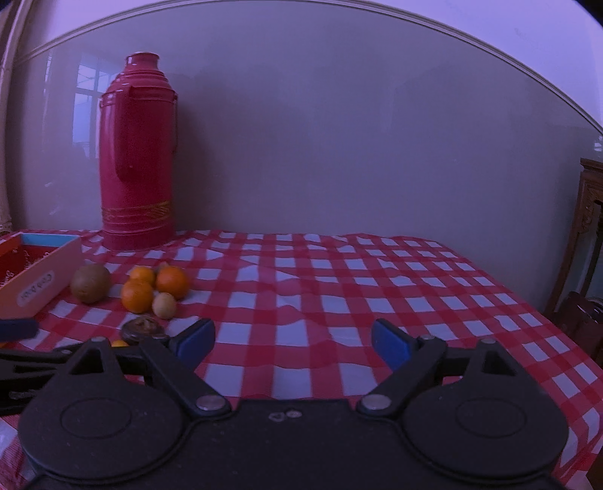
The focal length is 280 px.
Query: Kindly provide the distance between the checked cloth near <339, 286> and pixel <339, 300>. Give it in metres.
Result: ~0.034 metres
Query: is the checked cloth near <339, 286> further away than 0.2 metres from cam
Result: yes
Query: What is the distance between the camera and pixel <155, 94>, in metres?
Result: Somewhere near 0.367 metres.
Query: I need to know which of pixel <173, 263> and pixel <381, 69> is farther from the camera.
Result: That's pixel <381, 69>.
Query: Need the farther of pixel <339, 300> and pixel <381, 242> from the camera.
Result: Pixel <381, 242>, I'd say.
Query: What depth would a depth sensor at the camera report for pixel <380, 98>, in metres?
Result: Depth: 0.506 metres.
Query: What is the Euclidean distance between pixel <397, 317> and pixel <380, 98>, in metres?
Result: Roughly 0.457 metres in a straight line.
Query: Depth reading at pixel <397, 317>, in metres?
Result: I'd estimate 0.299 metres.
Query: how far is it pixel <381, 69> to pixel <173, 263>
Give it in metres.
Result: Estimated: 0.558 metres.
